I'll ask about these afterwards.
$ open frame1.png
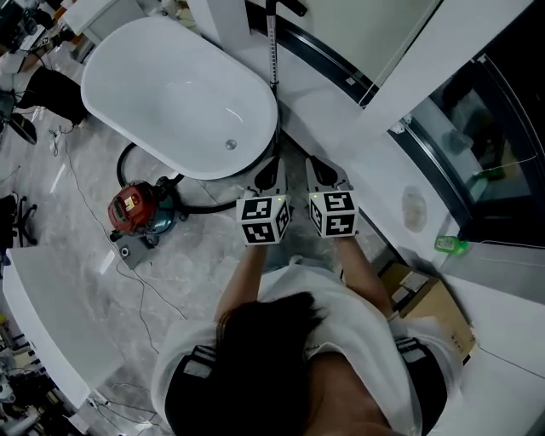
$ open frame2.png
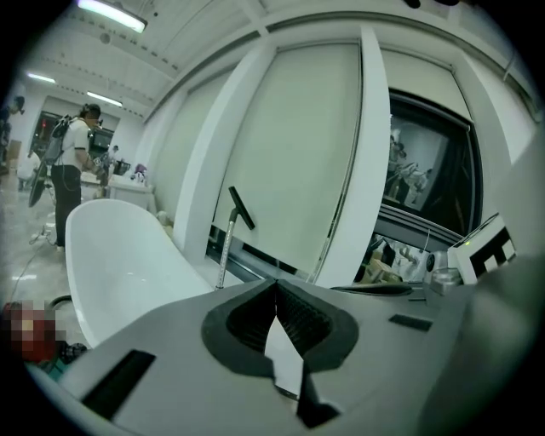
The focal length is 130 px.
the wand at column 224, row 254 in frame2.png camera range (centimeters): 59
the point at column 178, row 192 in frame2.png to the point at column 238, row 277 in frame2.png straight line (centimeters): 102
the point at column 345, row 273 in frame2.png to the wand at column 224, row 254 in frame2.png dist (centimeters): 52
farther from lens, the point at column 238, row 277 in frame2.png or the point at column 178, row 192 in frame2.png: point at column 178, row 192 in frame2.png
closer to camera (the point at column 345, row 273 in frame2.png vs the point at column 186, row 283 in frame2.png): point at column 345, row 273 in frame2.png
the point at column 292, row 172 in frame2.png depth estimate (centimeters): 65
